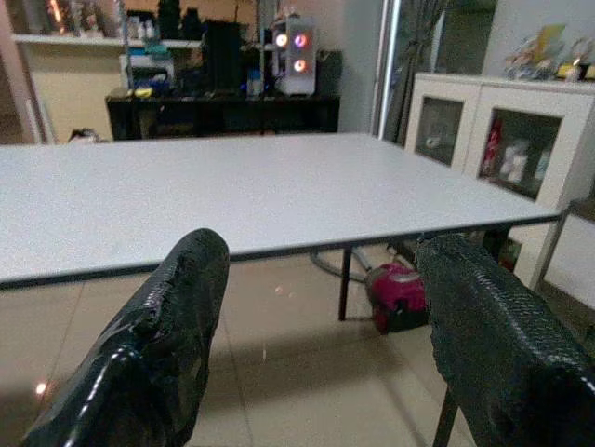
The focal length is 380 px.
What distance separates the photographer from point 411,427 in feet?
3.049

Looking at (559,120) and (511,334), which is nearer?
(511,334)

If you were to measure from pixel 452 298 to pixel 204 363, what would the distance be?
0.180 ft

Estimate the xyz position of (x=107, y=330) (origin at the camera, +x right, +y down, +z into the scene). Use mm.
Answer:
(-31, 18, 61)

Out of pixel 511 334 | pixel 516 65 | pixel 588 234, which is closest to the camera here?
pixel 511 334

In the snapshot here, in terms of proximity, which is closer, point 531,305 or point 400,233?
point 531,305

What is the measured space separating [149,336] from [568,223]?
1.101 metres

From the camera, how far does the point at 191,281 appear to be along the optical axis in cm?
7.5

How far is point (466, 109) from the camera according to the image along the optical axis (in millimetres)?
1158

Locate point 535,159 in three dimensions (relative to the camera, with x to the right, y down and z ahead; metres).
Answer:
(0.644, -0.162, 1.014)

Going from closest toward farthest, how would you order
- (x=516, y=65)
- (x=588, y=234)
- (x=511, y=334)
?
(x=511, y=334) → (x=588, y=234) → (x=516, y=65)

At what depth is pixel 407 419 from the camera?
3.121 ft

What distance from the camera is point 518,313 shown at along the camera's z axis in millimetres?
65

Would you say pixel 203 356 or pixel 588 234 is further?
pixel 588 234

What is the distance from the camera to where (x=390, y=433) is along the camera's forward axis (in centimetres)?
91.3

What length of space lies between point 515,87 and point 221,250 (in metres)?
1.142

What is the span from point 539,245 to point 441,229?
643mm

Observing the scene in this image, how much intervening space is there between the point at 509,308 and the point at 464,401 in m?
0.027

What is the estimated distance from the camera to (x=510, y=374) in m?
0.062

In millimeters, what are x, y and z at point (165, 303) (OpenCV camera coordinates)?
(-23, 15, 67)

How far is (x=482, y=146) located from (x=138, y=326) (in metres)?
1.222

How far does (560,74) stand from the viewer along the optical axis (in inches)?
43.35

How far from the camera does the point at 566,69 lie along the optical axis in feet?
3.603
